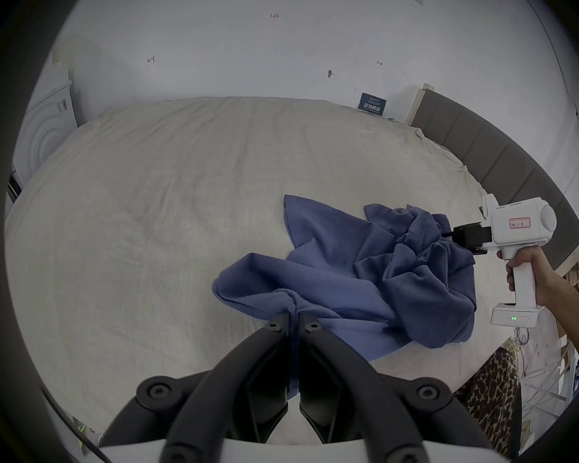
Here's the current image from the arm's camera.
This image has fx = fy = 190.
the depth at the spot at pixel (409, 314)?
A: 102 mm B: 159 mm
B: 159 mm
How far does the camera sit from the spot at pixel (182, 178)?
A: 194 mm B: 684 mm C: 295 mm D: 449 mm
C: 295 mm
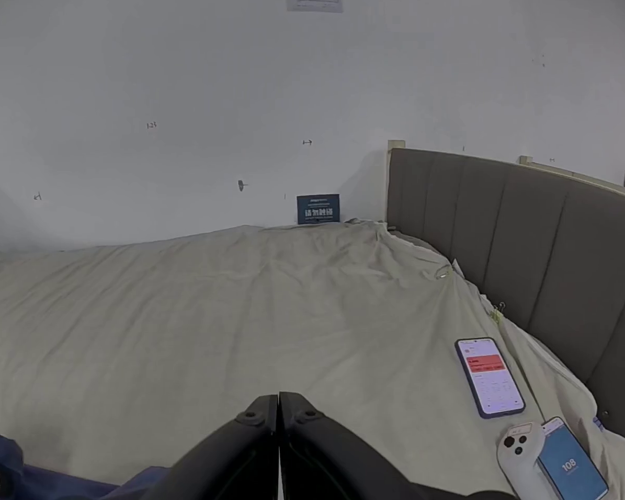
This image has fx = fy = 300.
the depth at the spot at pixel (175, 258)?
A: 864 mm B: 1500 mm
A: 864 mm
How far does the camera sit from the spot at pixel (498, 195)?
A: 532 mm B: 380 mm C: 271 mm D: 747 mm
A: 532 mm
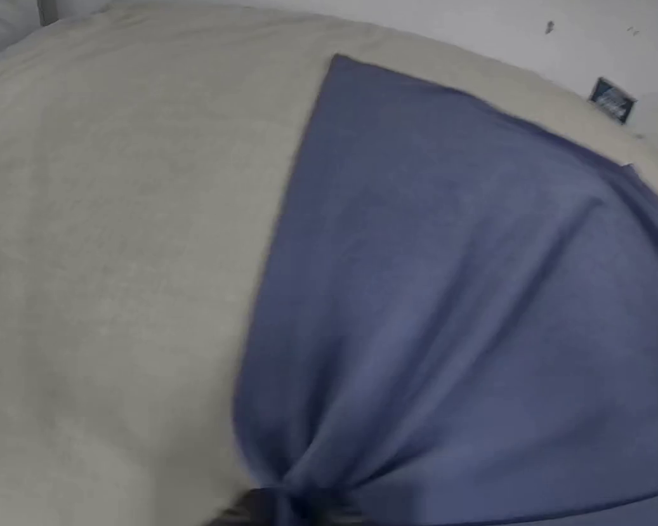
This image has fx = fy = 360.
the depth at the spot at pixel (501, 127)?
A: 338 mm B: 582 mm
A: 338 mm
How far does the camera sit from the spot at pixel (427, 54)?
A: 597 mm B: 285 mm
A: 597 mm
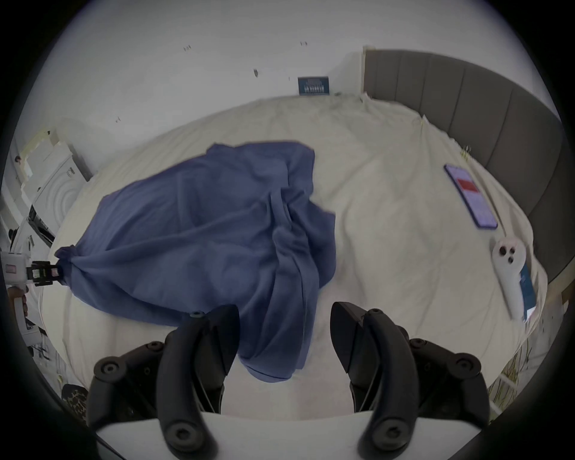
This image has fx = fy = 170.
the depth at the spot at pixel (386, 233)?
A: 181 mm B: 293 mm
A: 181 mm
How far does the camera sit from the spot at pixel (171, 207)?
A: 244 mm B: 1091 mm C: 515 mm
A: 244 mm
